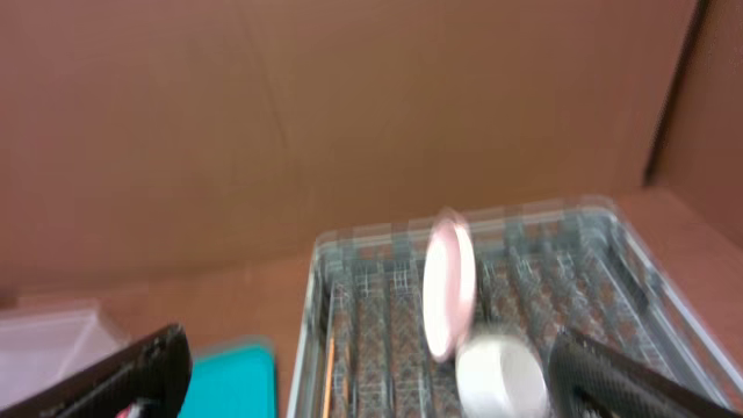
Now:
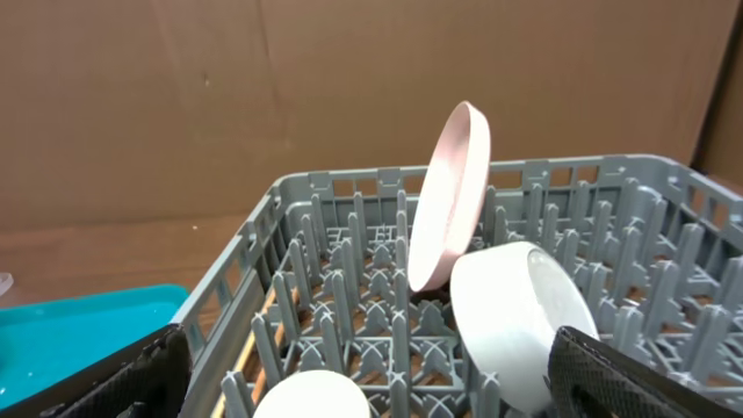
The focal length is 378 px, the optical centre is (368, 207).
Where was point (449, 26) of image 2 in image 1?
[436, 108]
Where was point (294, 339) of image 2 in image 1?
[354, 387]
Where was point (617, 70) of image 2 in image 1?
[578, 122]
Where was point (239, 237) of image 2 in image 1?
[306, 324]
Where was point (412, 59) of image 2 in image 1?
[408, 135]
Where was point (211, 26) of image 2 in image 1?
[237, 131]
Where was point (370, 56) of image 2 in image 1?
[373, 137]
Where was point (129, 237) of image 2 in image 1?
[196, 291]
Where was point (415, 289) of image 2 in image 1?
[431, 352]
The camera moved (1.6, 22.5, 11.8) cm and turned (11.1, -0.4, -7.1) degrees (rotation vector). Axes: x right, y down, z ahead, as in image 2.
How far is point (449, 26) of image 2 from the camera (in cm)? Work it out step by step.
In image 1: (436, 108)
Lens distortion: small
Without the rotation = (436, 108) rotated by (-11.1, 0.4, 7.1) degrees = (444, 192)
Parallax in y = 192 − 26 = 166 px
Pixels from centre = 192 − 207 = -15 px
Depth = (focal length × move down − pixels from centre × move ahead) / parallax = (378 × 22.5 − (-15) × 11.8) / 166 = (8505 − (-177)) / 166 = 8682 / 166 = 52.3 cm
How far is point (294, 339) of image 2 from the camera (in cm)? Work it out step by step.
In image 1: (354, 387)
Lens distortion: small
Without the rotation = (354, 387) rotated by (-11.1, 0.4, 7.1) degrees = (325, 484)
Parallax in y = 484 − 339 = 145 px
Pixels from centre = 484 − 207 = 277 px
Depth = (focal length × move down − pixels from centre × move ahead) / parallax = (378 × 22.5 − 277 × 11.8) / 145 = (8505 − 3268.6) / 145 = 5236.4 / 145 = 36.1 cm
